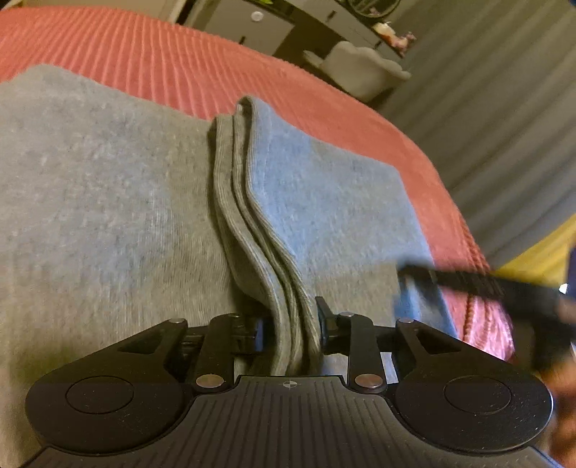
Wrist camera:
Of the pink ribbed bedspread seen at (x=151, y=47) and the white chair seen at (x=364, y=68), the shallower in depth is the pink ribbed bedspread.
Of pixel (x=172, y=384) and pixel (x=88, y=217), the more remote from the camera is pixel (x=88, y=217).
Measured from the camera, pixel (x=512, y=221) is 101.1 cm away.
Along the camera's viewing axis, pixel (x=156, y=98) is 20.0 cm out.
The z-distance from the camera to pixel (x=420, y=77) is 136.6 cm.
